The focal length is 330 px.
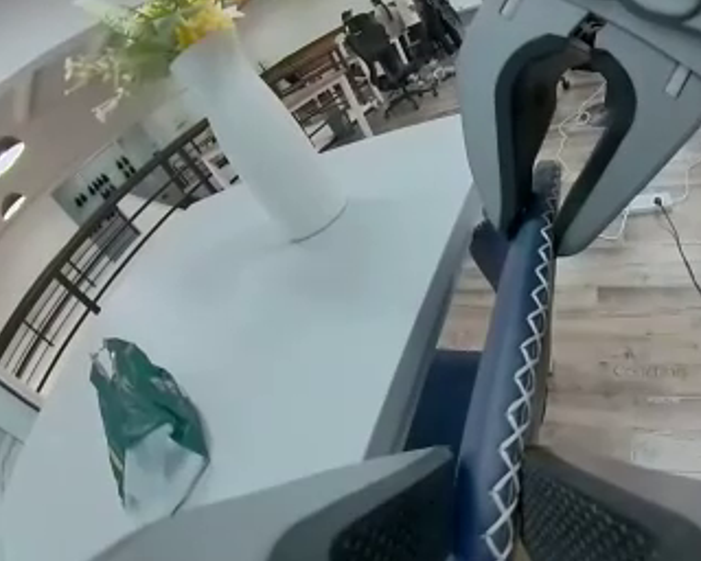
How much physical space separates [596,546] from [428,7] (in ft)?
18.568

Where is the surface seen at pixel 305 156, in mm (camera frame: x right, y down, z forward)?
(-56, -139, 384)

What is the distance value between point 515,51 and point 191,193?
3.698 m

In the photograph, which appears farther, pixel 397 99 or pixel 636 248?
pixel 397 99

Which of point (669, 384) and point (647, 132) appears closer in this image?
point (647, 132)

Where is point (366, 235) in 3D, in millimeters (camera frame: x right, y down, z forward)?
(16, -47, 351)

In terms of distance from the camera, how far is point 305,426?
8.79 inches

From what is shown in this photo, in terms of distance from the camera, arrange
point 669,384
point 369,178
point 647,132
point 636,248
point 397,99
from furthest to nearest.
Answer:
point 397,99
point 636,248
point 669,384
point 369,178
point 647,132

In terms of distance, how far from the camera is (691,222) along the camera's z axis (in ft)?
2.564

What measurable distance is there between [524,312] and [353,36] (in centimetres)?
403.3

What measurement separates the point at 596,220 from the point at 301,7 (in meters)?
5.903

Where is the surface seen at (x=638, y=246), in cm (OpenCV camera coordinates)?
(102.2, -13.9, 88.2)

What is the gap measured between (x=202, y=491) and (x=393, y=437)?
160 mm

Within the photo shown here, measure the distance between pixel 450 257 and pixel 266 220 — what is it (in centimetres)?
35.9

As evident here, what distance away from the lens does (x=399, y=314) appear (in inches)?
9.60

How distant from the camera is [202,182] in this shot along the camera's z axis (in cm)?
317.0

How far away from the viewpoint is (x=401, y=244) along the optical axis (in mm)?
305

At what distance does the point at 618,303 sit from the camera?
0.813m

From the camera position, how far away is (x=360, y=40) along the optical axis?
317.9 cm

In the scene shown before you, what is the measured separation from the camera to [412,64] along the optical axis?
3459 millimetres

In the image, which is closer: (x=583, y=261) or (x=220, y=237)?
(x=220, y=237)

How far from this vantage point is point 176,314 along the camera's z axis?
0.495 meters

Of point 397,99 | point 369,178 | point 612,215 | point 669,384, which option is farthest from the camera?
point 397,99
